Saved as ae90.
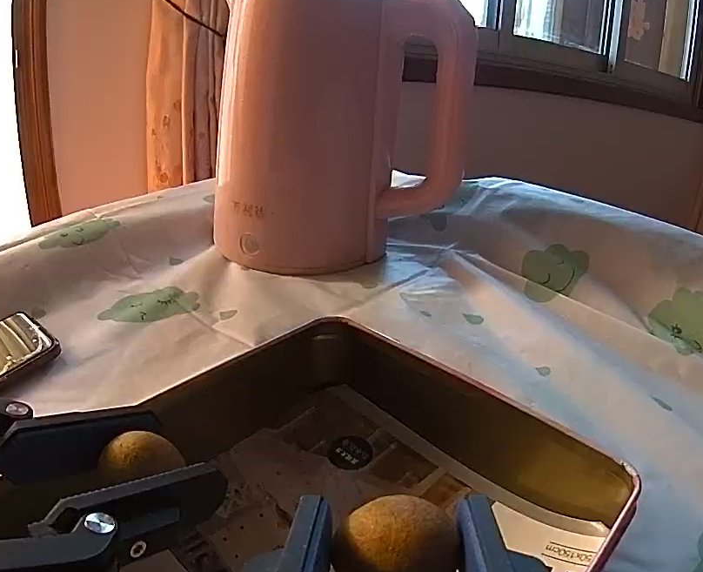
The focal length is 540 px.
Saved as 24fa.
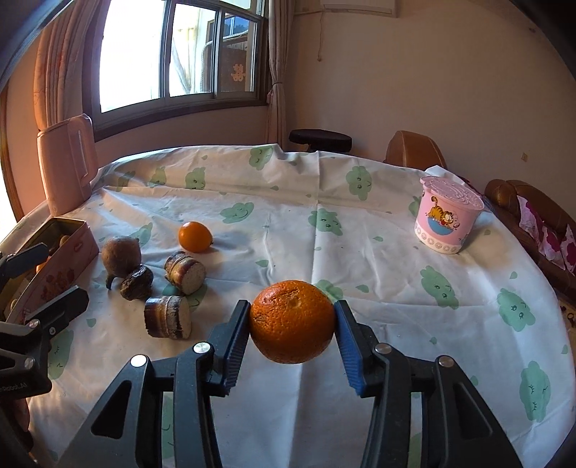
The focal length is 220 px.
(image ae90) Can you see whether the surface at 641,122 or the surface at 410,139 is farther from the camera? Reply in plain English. The surface at 641,122 lies farther out.
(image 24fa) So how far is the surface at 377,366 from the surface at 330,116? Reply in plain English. Looks like 99.2 in.
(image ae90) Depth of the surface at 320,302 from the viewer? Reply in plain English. It's roughly 13.4 in from the lens.
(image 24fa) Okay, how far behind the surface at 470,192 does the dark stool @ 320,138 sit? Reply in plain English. Just about 60.1 in.
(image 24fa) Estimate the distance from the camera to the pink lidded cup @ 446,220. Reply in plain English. 9.1 in or so.
